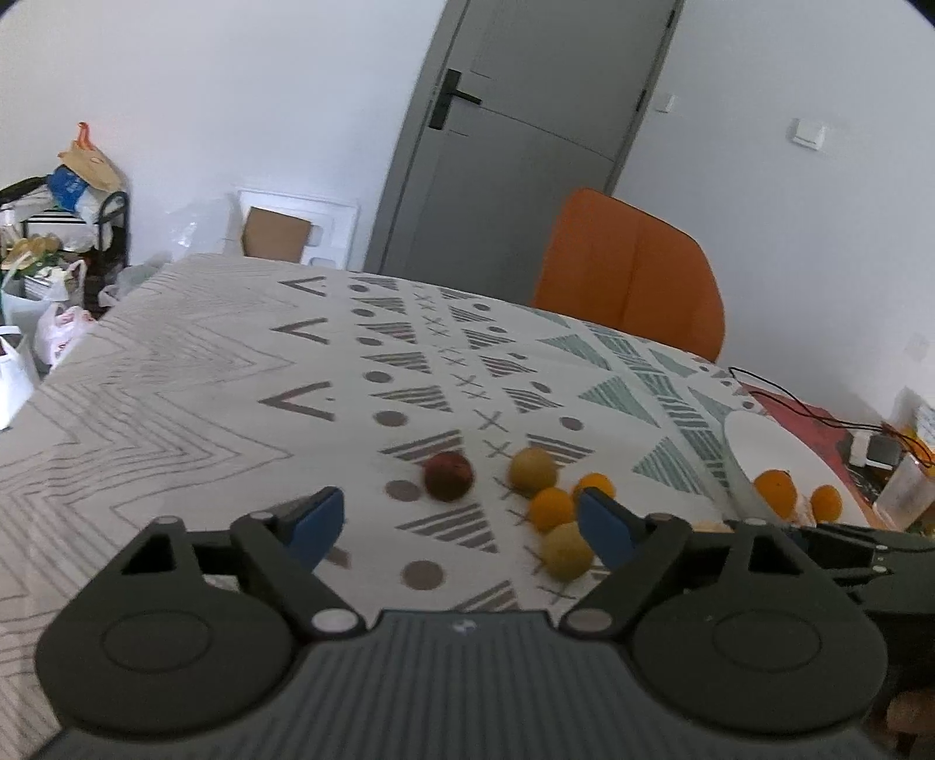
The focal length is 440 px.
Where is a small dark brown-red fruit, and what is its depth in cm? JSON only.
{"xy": [446, 473], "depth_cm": 20.9}
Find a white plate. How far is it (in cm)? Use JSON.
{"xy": [758, 447], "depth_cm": 34.6}
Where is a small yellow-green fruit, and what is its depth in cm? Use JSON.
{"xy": [566, 552], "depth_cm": 18.7}
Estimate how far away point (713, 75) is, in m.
1.04
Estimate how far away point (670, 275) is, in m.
0.80
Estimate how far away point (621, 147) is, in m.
1.51
